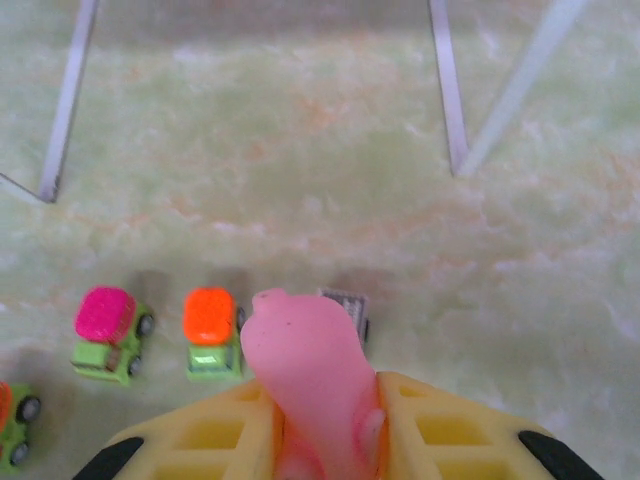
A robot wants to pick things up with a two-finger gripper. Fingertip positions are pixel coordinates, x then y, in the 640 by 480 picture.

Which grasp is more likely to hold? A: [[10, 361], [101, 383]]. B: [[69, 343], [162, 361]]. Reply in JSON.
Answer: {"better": "B", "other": "finger_hits_object"}

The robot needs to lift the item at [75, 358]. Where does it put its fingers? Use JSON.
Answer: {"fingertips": [[64, 322], [178, 348]]}

